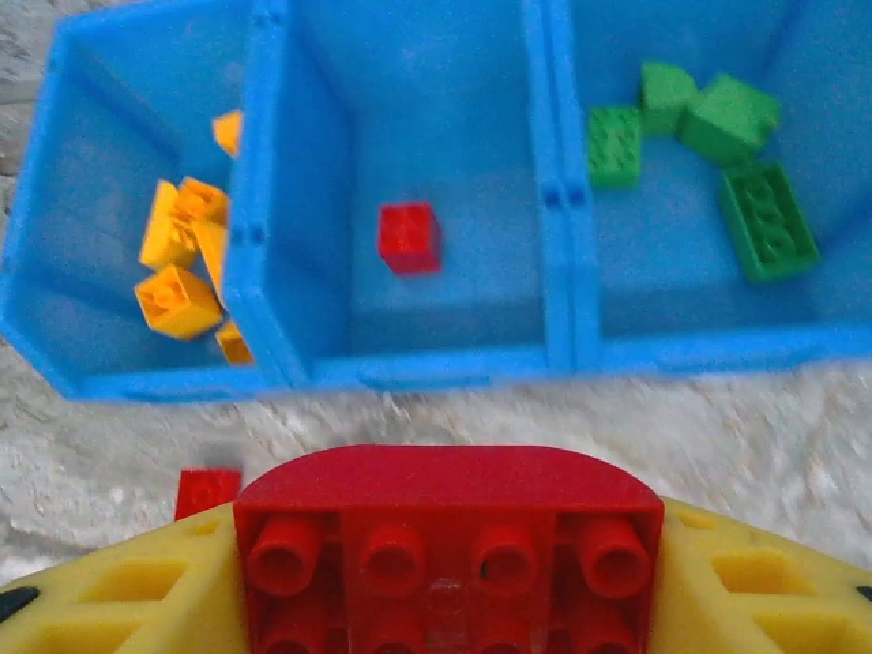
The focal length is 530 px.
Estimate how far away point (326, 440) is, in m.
0.341
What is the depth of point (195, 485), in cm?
32.7
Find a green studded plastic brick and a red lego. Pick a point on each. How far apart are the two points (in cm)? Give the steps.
Green studded plastic brick: pixel (770, 232), depth ≈ 29.4 cm
Red lego: pixel (410, 235), depth ≈ 32.1 cm
Offset across the image ≈ 20.2 cm
Depth offset = 32.1 − 29.4 = 2.7 cm
Distance = √(offset across the image² + depth offset²) = √(20.2² + 2.7²) = 20.4 cm
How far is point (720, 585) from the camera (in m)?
0.065
